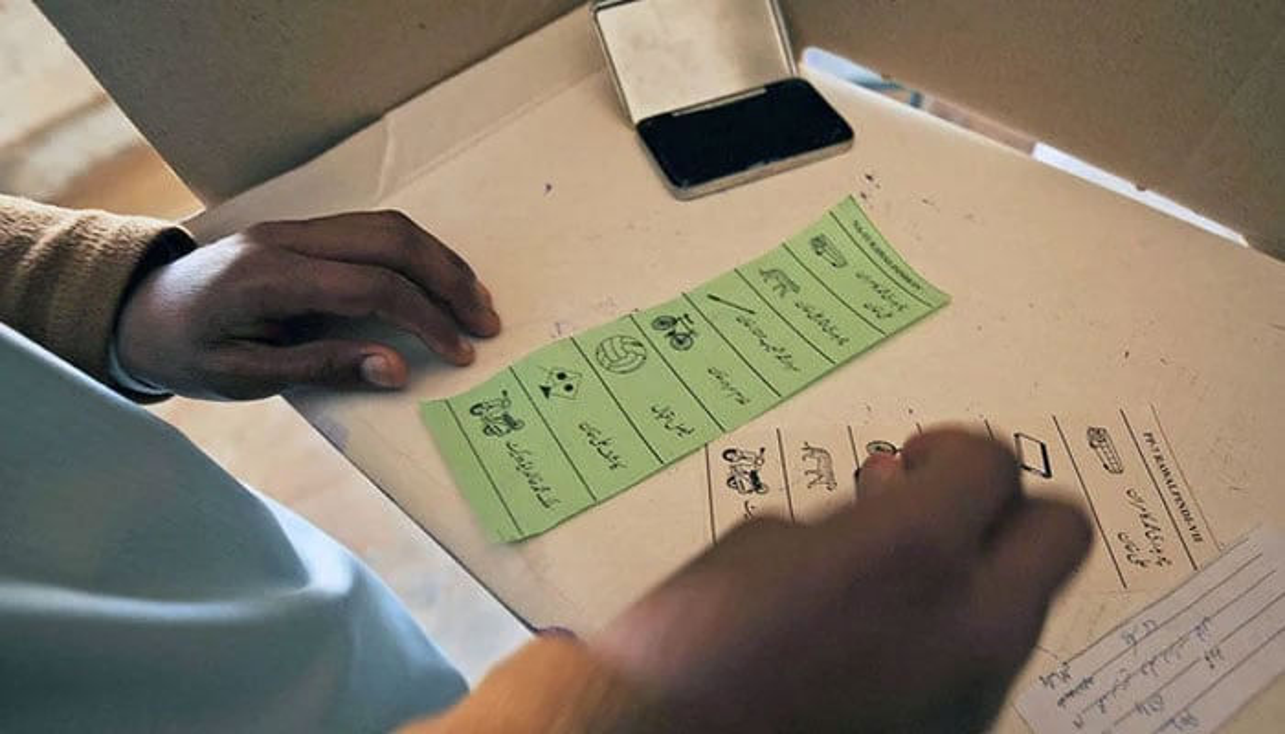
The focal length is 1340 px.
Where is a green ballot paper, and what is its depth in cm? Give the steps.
Location: (674, 373)
Endpoints: (458, 479), (905, 263)
Size in pixels = √((905 - 458)² + (479 - 263)²) = 496 px
Real size ≈ 21.1 cm
Distance = focal length · real size / size in pixels = 1340 · 21.1 / 496 = 57.0 cm
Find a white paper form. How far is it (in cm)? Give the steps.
Location: (1050, 468)
Endpoints: (705, 457), (1197, 501)
Size in pixels = √((1197 - 705)² + (501 - 457)²) = 494 px
Real size ≈ 19.4 cm
Distance = focal length · real size / size in pixels = 1340 · 19.4 / 494 = 52.6 cm
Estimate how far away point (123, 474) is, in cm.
48.9
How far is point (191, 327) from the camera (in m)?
0.553
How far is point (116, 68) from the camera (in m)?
0.585
